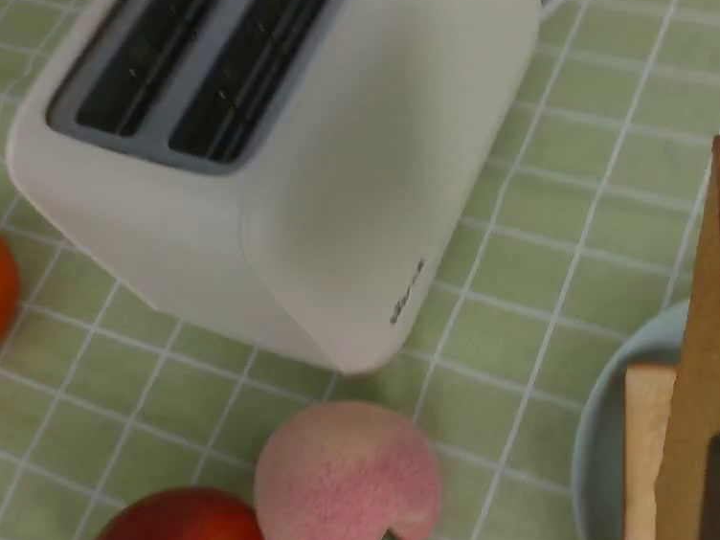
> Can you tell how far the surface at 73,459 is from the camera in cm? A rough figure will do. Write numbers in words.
Forty-eight centimetres
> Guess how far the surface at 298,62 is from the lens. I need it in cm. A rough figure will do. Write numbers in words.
Thirty-one centimetres
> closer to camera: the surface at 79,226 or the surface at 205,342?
The surface at 79,226
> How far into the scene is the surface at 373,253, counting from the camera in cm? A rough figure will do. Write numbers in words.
Thirty-six centimetres
